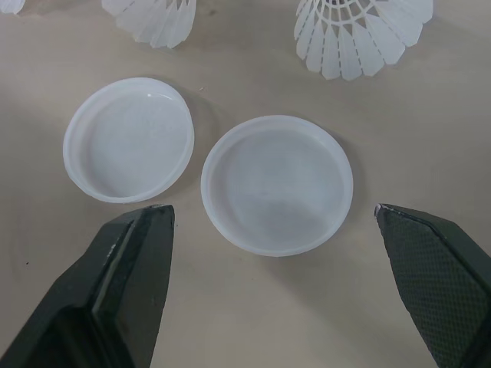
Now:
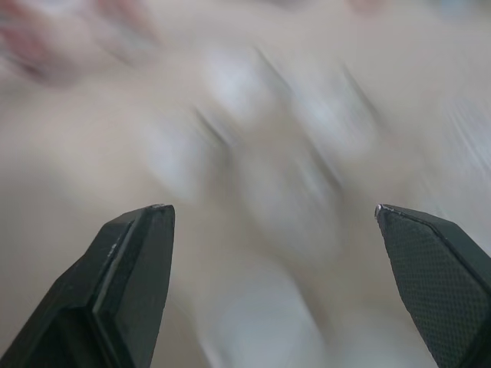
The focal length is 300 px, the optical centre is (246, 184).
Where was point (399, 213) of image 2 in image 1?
on the gripper
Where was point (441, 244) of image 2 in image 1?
on the gripper
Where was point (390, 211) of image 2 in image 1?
on the gripper
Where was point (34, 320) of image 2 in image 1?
on the gripper
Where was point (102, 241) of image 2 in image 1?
on the gripper
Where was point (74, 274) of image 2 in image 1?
on the gripper
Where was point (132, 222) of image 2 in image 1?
on the gripper
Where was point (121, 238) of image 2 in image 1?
on the gripper
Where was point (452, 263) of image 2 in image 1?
on the gripper
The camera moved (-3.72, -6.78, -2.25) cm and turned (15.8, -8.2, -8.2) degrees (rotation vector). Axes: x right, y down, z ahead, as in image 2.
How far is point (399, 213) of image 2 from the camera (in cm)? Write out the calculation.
Same point in image 1: it moves with the camera, so can't triangulate
Depth: about 9.0 cm
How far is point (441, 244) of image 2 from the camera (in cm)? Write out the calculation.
Same point in image 1: it moves with the camera, so can't triangulate
Depth: about 6.9 cm
